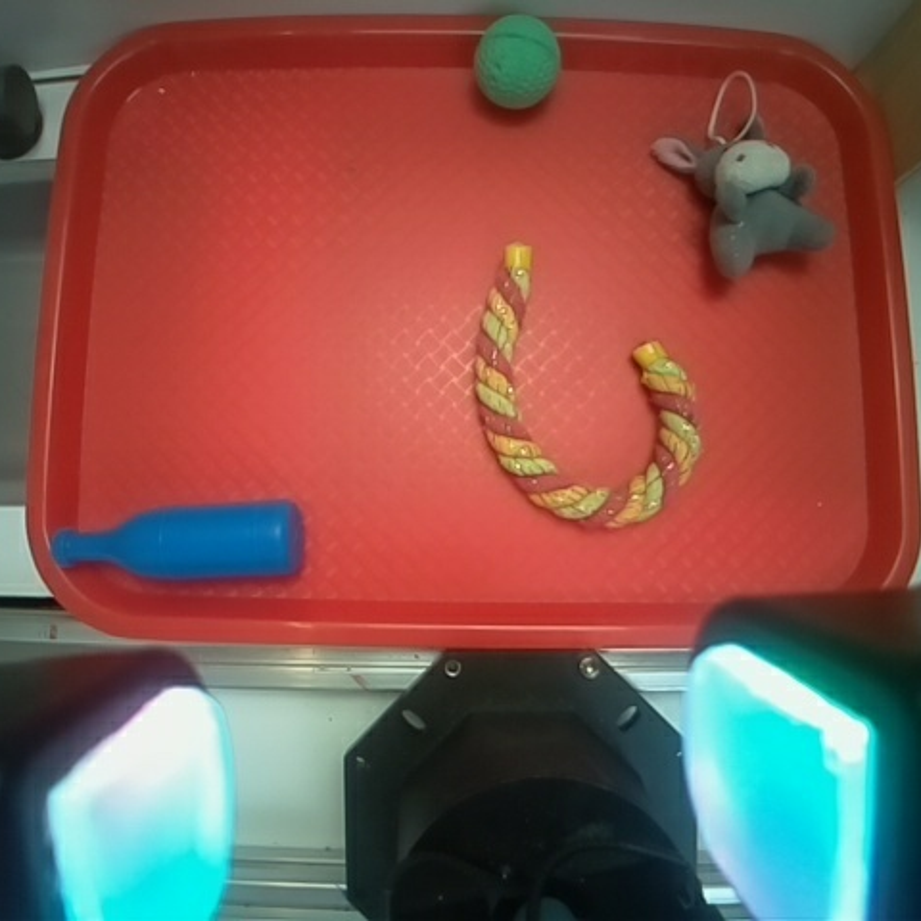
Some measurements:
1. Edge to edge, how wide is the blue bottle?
3 cm
